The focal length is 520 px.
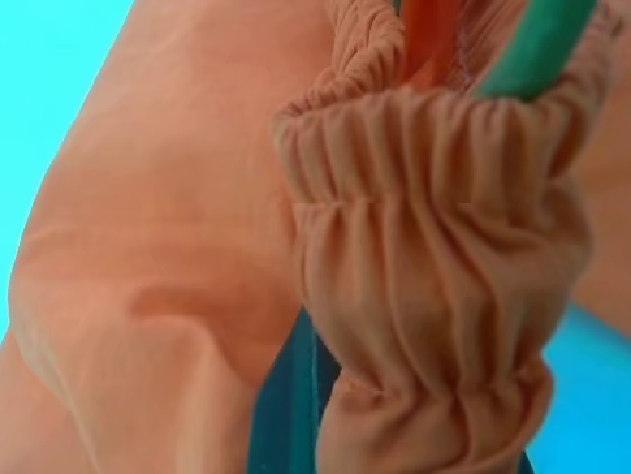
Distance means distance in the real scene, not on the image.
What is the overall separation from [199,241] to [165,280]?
1.2 cm

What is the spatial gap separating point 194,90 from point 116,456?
8.4cm

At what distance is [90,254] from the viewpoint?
0.360 ft

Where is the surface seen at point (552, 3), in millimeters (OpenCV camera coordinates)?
(28, -27, 62)

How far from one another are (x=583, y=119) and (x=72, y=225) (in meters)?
0.102

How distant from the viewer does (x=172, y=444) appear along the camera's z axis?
0.084 metres

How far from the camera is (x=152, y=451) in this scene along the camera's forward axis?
86 millimetres

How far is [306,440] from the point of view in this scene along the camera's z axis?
0.211 ft

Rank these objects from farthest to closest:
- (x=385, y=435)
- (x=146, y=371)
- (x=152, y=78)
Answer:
1. (x=152, y=78)
2. (x=146, y=371)
3. (x=385, y=435)

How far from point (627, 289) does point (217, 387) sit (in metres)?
0.124

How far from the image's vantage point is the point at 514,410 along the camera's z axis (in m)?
0.066

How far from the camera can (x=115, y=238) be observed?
0.111m

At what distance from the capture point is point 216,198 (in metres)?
0.114

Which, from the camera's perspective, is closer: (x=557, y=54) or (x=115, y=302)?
(x=557, y=54)

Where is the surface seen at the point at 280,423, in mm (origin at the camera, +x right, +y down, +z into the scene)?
(-5, 24, 66)

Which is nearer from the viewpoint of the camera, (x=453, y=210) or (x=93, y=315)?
(x=453, y=210)

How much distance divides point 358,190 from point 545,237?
25 mm

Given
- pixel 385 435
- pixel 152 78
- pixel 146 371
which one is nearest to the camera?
pixel 385 435

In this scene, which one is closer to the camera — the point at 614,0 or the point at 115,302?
the point at 115,302

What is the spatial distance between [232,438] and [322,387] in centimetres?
1.9

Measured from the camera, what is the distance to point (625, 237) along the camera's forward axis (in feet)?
0.486

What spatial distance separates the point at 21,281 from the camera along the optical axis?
0.109m

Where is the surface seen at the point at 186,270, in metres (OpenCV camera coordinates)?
(-0.026, 0.007, 0.105)
